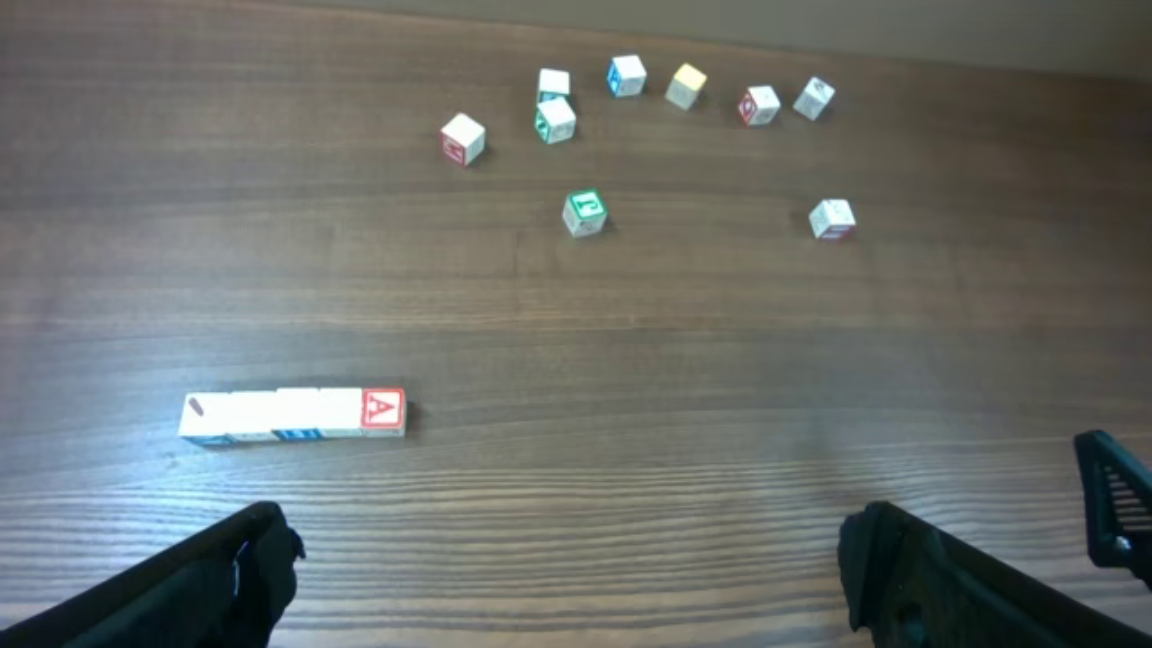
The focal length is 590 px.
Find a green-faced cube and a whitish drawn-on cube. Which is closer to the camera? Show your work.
Green-faced cube: at (585, 209), depth ≈ 53.7 cm
Whitish drawn-on cube: at (818, 92), depth ≈ 66.2 cm
Comparison: 53.7 < 66.2
Answer: green-faced cube
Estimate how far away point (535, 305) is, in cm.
52.1
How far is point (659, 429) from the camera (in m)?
0.496
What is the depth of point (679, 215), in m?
0.593
